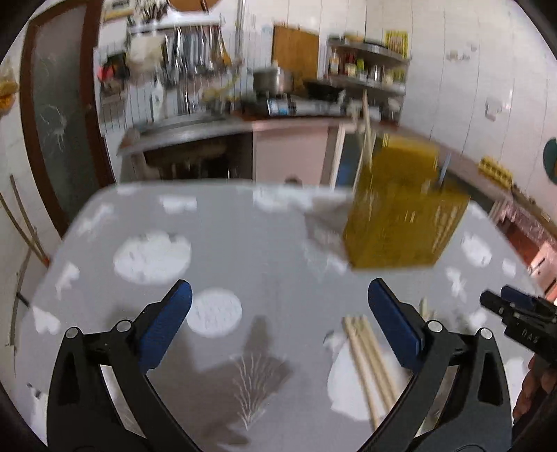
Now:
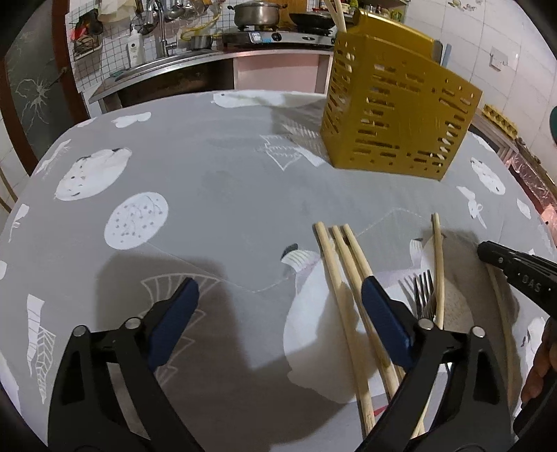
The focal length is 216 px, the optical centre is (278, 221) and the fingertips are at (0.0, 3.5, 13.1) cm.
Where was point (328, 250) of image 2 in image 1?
[352, 333]
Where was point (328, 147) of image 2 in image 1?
[349, 249]
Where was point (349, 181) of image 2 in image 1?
[365, 281]
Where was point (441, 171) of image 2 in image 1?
[433, 260]
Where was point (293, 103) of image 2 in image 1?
[319, 207]
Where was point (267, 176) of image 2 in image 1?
[309, 282]
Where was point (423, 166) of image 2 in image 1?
[420, 260]
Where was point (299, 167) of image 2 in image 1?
[331, 276]
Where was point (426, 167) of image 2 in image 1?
[422, 260]
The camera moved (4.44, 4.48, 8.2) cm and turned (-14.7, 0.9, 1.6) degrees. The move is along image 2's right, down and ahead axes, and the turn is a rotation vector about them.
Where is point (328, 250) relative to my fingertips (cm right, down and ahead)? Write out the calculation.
Match in image 1: (352, 333)
Lens distortion: too large to triangulate
Estimated depth ~ 14.0 cm
Right of the camera = (x - centre x) * depth / focal length = (328 - 278) * 14.0 / 216 = 3.2 cm
Down from the camera = (y - centre y) * depth / focal length = (250 - 221) * 14.0 / 216 = 1.9 cm
From the fingertips = (right, down, depth) - fingertips = (3.2, 1.9, 14.0) - (0.0, 3.5, 13.1) = (3.2, -1.6, 0.9) cm
Between the fingers? maybe
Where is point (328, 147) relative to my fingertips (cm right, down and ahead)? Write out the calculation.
Match in image 1: (349, 249)
Lens distortion: too large to triangulate
Estimated depth ~ 20.9 cm
Right of the camera ~ 5.2 cm
Down from the camera ~ -7.6 cm
From the fingertips = (right, down, depth) - fingertips = (5.2, -7.6, 20.9) - (0.0, 3.5, 13.1) = (5.2, -11.1, 7.8) cm
Between the fingers? no
